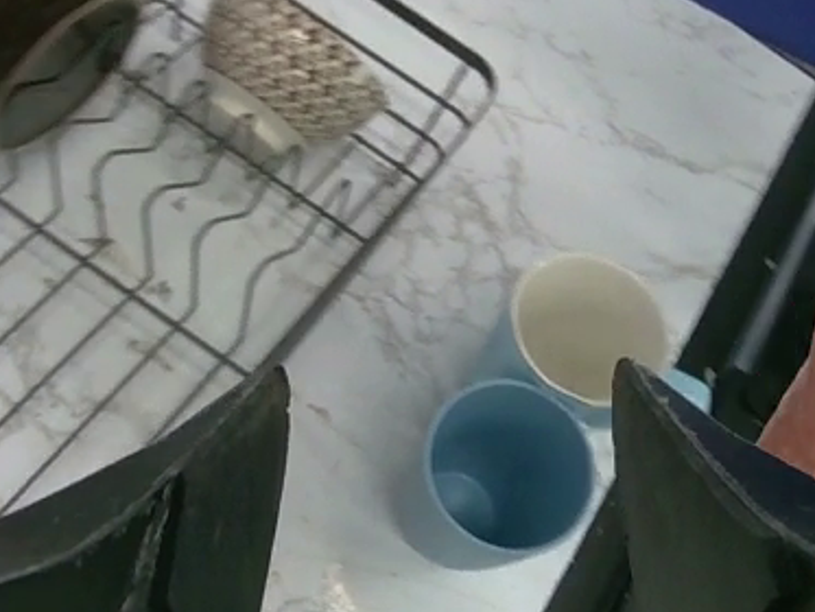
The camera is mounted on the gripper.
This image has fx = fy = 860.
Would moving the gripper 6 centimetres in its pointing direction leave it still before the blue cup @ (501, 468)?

Yes

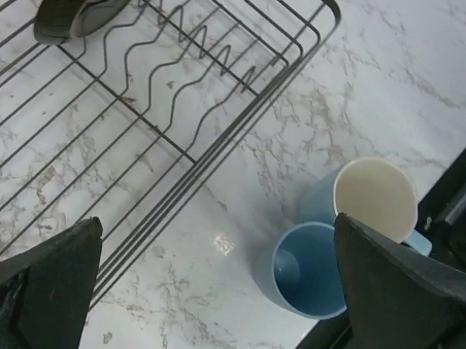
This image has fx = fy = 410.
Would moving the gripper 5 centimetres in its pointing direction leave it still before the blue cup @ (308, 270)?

Yes

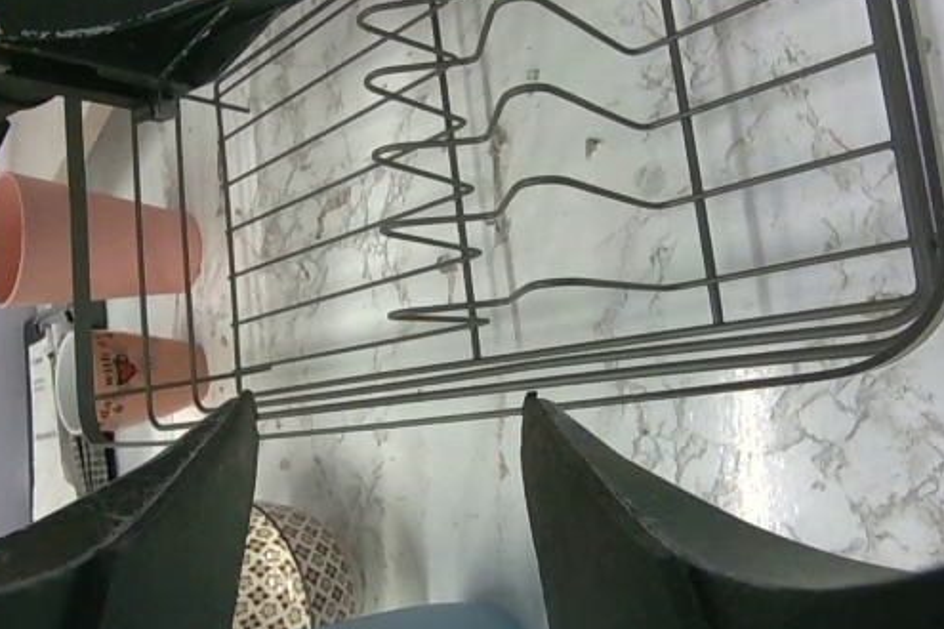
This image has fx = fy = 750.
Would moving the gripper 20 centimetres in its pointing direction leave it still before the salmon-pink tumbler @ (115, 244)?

Yes

